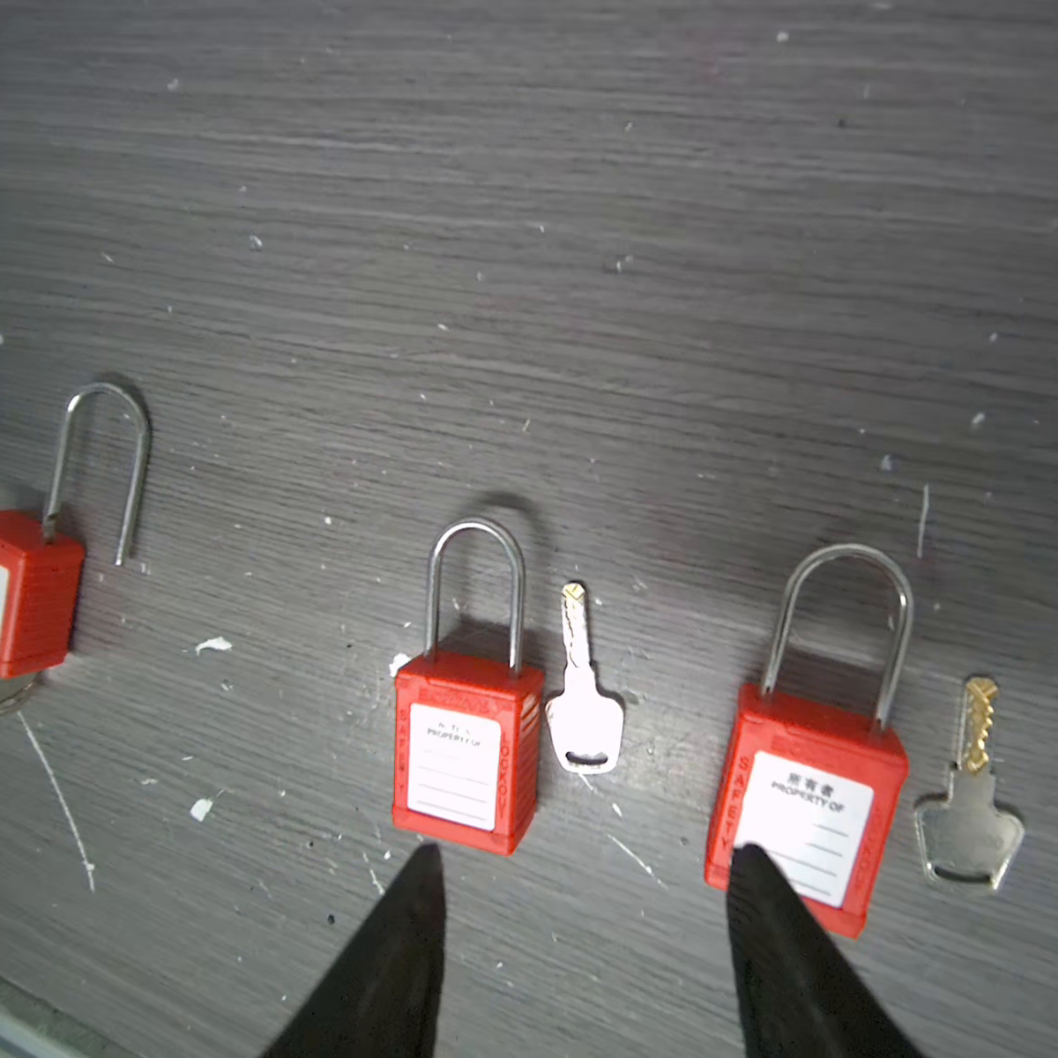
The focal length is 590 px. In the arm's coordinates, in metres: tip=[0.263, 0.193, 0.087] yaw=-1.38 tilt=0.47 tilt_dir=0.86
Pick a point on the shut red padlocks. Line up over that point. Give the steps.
Shut red padlocks: at (808, 805)
Where the gripper would land: (671, 696)
Error right in the image ≈ 0.036 m
Error up in the image ≈ -0.014 m
Image right, in the arm's axes = (cos(yaw), sin(yaw)) = (cos(-1.38), sin(-1.38)) = (0.190, -0.982)
Image up, in the arm's axes = (-sin(yaw), cos(yaw)) = (0.982, 0.190)
Move = error right × image right + error up × image up = 0.036 × (0.190, -0.982) + (-0.014) × (0.982, 0.190) = (-0.007, -0.038) m
Target = tip + move = (0.263, 0.193) + (-0.007, -0.038) = (0.256, 0.155) m
Length of the move = √((-0.007)² + (-0.038)²) = 0.039 m
Lined up before the move (within 0.02 m)? 0.039 ≥ 0.02, so no
